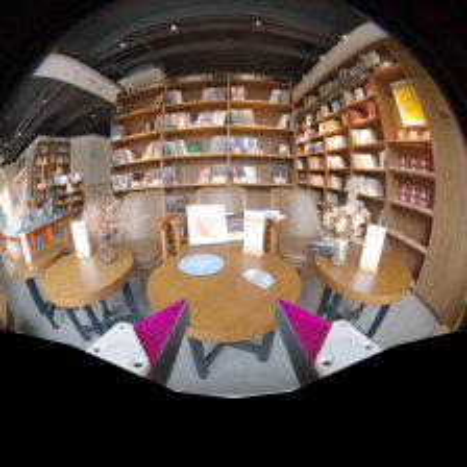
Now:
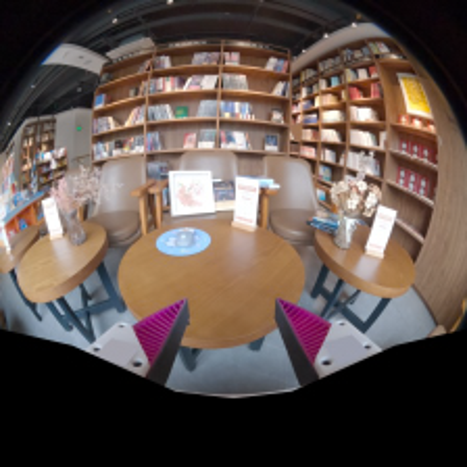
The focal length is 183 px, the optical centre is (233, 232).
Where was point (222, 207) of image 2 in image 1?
[234, 237]
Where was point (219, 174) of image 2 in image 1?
[232, 207]
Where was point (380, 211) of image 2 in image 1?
[369, 229]
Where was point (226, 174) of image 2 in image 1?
[237, 207]
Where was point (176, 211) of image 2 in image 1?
[193, 241]
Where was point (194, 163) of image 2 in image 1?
[209, 198]
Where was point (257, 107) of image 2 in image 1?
[264, 141]
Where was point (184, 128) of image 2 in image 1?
[198, 163]
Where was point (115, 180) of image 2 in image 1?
[137, 211]
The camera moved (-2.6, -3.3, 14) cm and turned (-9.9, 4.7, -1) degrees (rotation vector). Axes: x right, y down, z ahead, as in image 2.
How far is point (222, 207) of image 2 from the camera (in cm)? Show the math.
Match in image 1: (234, 237)
Lens distortion: small
Corrected for the turn = (234, 237) rotated by (9.9, -4.7, 1) degrees = (219, 205)
Shift in x = 219 − 222 = -3 px, too small to triangulate
Depth ≈ 122.3 cm
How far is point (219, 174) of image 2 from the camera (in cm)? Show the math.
Match in image 1: (232, 207)
Lens distortion: small
Corrected for the turn = (232, 207) rotated by (9.9, -4.7, 1) degrees = (217, 173)
Shift in x = 217 − 219 = -2 px, too small to triangulate
Depth ≈ 127.9 cm
